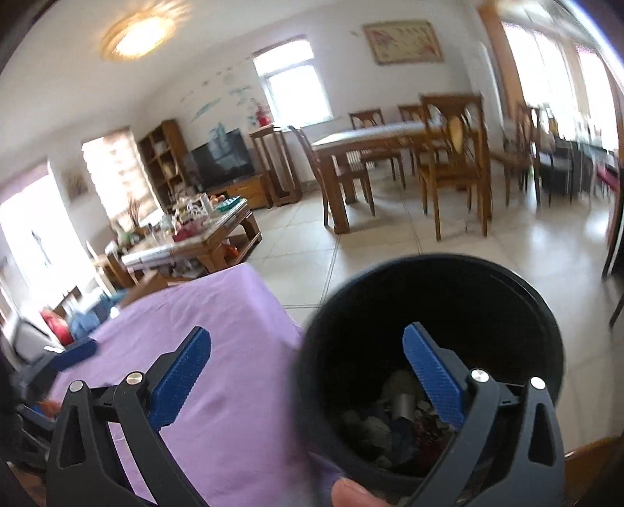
Q1. Is the cluttered coffee table at (194, 233) more distant from the camera than 100 cm?
A1. yes

Q2. what is the distance from camera to pixel (188, 112) minus the distance to the purple cloth at (218, 332)
A2. My estimate is 282 cm.

Q3. i need the depth for the bin at (448, 261)
A3. That's 27 cm.

Q4. Is the TV at (222, 160) less than 700 cm from the camera?
A4. yes

Q5. From where the camera is, is pixel (348, 243) the more distant one compared to pixel (322, 129)?
A5. no

Q6. Tell me the distance from the viewpoint to pixel (114, 149).
A6. The depth is 283 cm.

Q7. Pixel (394, 277) and pixel (192, 268): which one is nearer to the camera?
A7. Pixel (394, 277) sits closer.

Q8. how far away is pixel (296, 173) from the camera in this shot
A8. About 318 cm from the camera.

